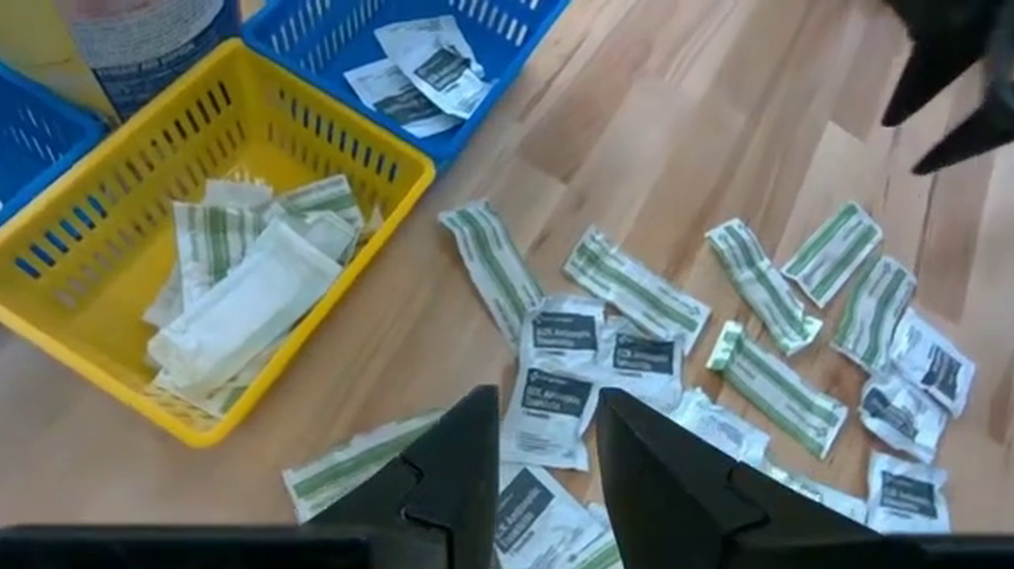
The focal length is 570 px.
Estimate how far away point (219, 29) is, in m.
0.251
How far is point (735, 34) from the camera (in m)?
0.418
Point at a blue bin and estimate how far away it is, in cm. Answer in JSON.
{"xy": [313, 34], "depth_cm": 30.0}
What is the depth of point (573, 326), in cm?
30.7
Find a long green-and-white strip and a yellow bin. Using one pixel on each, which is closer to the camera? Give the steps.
Long green-and-white strip: pixel (808, 414), depth ≈ 32.1 cm
Yellow bin: pixel (66, 273), depth ≈ 23.8 cm
Compare the depths: 23.8 < 32.1
Closer to the camera: yellow bin
